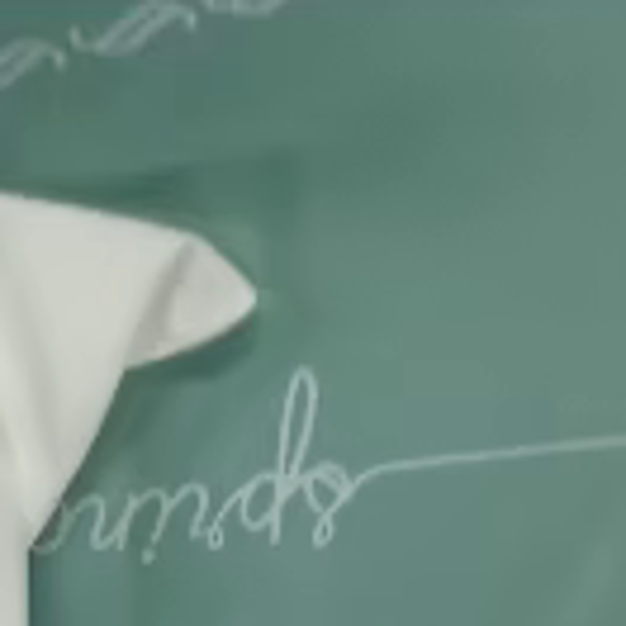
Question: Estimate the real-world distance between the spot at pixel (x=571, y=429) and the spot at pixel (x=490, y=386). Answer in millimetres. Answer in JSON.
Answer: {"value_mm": 20}

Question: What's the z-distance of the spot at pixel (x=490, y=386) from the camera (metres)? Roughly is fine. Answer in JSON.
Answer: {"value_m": 0.26}

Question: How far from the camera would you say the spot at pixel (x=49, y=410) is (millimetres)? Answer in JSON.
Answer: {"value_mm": 283}

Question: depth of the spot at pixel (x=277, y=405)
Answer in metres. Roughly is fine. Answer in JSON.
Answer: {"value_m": 0.28}

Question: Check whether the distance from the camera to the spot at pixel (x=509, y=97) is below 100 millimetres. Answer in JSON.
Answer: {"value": false}

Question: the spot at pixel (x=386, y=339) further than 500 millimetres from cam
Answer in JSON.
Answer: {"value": false}

